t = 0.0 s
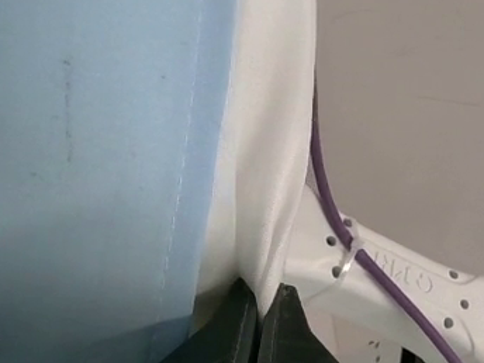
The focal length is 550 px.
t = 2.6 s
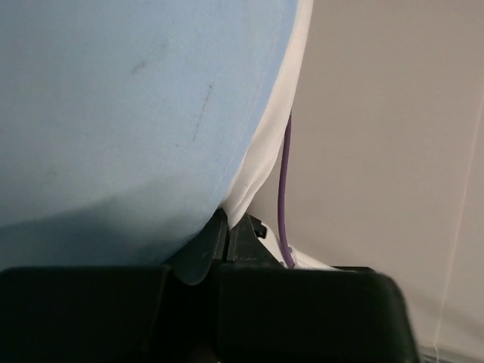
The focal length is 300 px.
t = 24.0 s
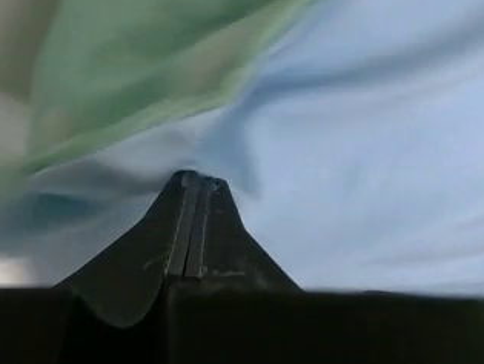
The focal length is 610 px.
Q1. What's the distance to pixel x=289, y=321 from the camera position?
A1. About 1.3 inches

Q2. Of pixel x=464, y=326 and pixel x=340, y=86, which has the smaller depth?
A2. Pixel x=464, y=326

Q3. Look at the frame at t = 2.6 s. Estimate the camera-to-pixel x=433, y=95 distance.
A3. About 27.1 inches

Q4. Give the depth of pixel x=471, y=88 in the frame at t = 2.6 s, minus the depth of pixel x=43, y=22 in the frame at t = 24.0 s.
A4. 15.6 inches

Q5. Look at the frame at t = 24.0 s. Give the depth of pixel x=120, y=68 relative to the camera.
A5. About 6.9 inches

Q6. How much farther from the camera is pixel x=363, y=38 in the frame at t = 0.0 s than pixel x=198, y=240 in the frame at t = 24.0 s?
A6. 27.2 inches

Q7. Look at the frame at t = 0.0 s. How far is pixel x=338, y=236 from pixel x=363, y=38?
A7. About 20.9 inches

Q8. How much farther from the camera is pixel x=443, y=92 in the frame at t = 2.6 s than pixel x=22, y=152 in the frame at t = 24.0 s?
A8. 15.7 inches

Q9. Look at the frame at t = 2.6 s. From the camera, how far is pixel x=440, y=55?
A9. About 26.1 inches

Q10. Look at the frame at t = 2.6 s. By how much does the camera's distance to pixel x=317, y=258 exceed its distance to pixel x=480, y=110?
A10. About 10.1 inches

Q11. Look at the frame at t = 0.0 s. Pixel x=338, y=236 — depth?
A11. About 13.0 inches

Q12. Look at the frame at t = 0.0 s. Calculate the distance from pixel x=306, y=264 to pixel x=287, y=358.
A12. About 8.9 inches

